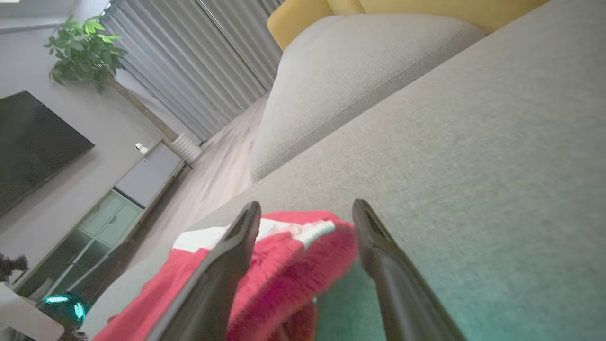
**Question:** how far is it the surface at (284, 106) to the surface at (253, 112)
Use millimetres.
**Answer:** ~2572 mm

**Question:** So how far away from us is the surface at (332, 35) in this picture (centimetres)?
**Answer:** ~93.1 cm

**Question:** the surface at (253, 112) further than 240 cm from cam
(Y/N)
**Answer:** Y

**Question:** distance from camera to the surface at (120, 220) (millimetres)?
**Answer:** ~1944 mm

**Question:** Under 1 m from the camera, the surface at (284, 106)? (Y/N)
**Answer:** Y

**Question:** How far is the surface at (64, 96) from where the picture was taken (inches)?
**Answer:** ~89.0 in

